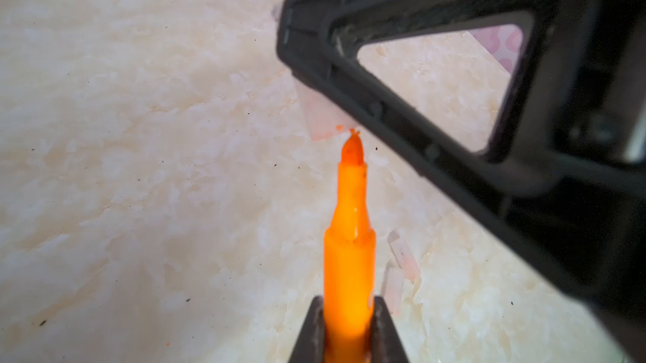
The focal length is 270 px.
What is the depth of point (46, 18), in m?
0.276
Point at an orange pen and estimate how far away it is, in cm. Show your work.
Location: (341, 344)
Edge pixels: (324, 264), (374, 264)
Apparent size = 374 − 324 = 50 px
True size ≈ 1.3 cm
Depth = focal length × true size ÷ apparent size = 270 × 1.3 ÷ 50 = 7.0 cm
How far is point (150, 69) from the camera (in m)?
0.285
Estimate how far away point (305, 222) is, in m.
0.259
